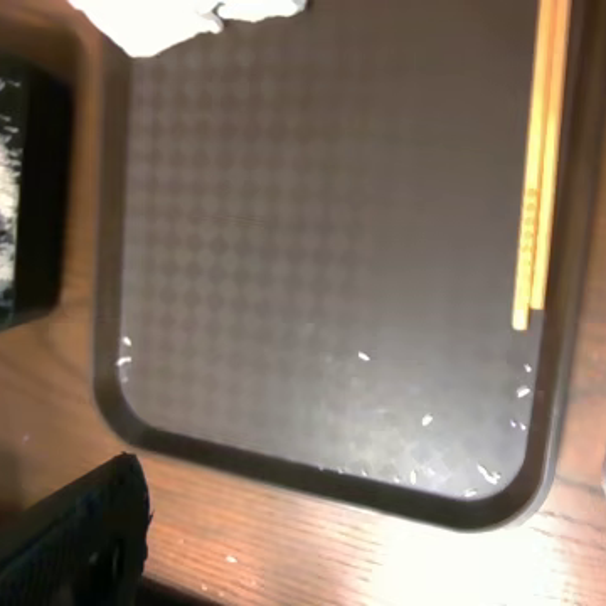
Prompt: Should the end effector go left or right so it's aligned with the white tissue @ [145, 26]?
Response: left

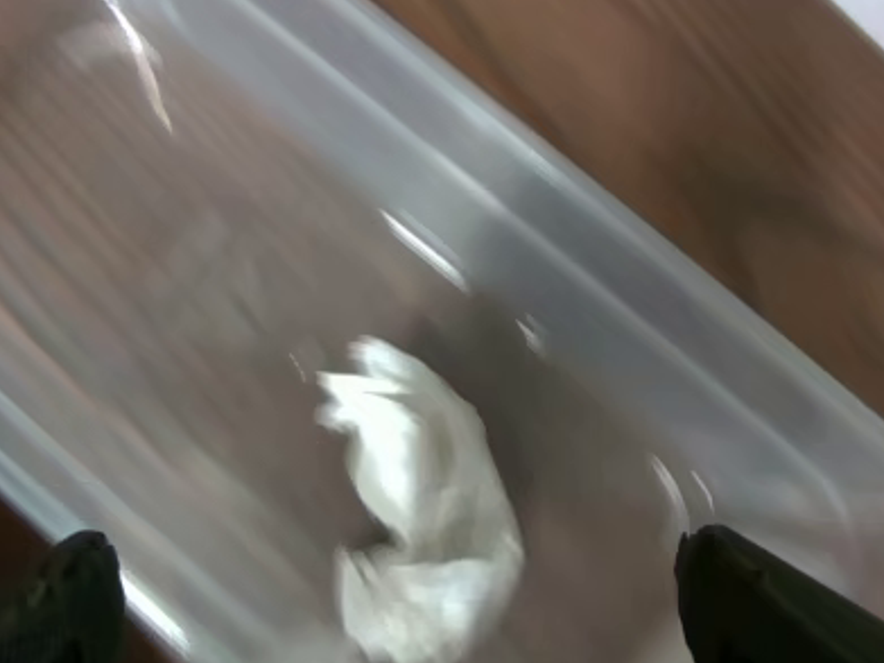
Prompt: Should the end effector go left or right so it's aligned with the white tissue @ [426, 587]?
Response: right

